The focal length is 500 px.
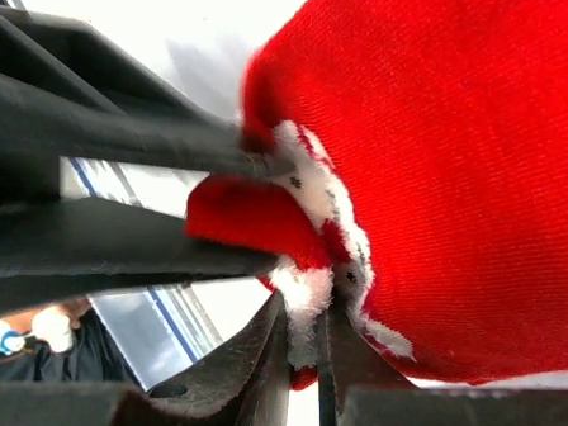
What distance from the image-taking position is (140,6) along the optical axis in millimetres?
174

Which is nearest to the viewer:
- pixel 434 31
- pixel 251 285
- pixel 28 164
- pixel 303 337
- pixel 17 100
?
pixel 434 31

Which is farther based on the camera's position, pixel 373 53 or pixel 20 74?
pixel 20 74

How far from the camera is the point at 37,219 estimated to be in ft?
0.44

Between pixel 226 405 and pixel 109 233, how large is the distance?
7.8cm

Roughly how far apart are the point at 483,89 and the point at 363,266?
0.161 ft

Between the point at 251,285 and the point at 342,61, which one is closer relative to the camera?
the point at 342,61

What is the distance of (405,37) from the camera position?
0.08 metres

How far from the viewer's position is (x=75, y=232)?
0.13m

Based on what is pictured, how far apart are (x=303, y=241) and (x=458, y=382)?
47 millimetres

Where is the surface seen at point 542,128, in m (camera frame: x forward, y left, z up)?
(0.068, -0.036, 0.012)

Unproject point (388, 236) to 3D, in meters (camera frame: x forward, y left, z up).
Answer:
(0.098, -0.021, -0.005)

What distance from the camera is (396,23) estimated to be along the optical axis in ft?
0.26

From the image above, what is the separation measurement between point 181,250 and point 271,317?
0.03 m

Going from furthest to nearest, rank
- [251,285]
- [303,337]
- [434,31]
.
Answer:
[251,285], [303,337], [434,31]

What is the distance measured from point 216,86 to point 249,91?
4.5 cm

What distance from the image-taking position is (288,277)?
4.90 inches

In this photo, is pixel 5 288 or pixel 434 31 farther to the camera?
pixel 5 288

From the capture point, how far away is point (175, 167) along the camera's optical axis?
0.347ft

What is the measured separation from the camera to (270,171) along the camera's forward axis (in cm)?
12.3

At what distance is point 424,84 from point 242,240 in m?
0.06

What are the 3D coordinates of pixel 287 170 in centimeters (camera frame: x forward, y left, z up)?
(11.9, -0.1, 1.0)

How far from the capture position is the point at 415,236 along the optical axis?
0.09 m
